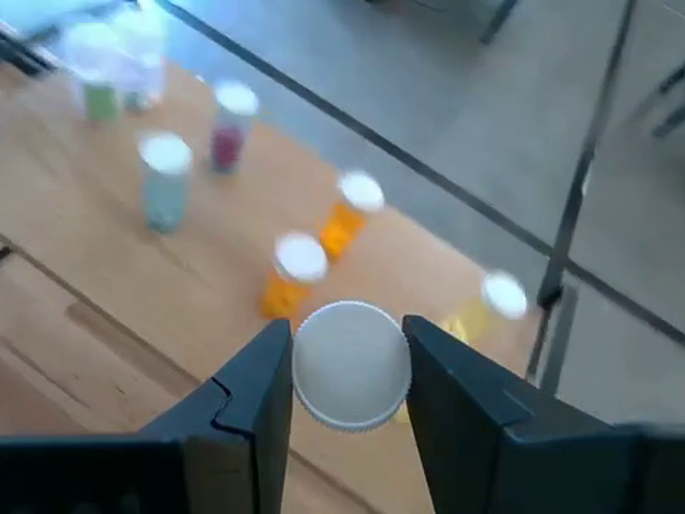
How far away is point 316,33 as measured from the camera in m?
2.27

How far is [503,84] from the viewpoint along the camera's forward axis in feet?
8.49

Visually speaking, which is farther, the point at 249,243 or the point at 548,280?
the point at 548,280

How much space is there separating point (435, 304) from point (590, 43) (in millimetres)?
3636

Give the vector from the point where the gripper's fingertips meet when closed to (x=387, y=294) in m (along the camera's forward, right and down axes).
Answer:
(0.213, 0.028, 0.008)

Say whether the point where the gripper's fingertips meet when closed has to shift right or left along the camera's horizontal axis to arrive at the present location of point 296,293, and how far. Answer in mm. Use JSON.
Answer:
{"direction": "left", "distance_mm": 28}

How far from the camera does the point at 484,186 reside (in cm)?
207.3

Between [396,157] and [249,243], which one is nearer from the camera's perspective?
[249,243]

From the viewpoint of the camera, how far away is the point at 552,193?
2.21 metres

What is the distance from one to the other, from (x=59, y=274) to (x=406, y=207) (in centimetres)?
165.0

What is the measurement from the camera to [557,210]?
2.16 meters

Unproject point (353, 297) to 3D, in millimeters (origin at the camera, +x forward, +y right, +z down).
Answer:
(312, 6, 27)

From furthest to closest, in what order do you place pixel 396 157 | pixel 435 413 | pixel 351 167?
pixel 396 157 > pixel 351 167 > pixel 435 413

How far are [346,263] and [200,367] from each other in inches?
4.87

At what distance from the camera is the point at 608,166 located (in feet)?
8.22

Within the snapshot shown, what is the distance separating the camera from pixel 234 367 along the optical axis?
0.07 meters

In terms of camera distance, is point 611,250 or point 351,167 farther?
point 611,250

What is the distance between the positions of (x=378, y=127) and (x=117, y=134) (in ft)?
5.98

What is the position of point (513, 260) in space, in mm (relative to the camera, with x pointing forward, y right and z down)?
(1881, 666, 14)

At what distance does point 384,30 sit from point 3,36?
90.07 inches

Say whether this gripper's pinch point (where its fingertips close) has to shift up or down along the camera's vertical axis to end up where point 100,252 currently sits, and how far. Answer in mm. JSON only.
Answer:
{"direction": "up", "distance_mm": 21}

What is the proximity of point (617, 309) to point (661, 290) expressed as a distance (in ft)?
1.06

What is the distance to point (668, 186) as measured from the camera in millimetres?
2595

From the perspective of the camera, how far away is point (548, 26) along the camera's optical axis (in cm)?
318.2

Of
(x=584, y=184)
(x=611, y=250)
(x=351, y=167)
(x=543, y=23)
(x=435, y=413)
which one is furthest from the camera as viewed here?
(x=543, y=23)

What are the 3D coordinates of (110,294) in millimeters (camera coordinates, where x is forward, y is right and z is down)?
(254, -133, 22)

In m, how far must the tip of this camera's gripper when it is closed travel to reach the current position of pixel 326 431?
0.17
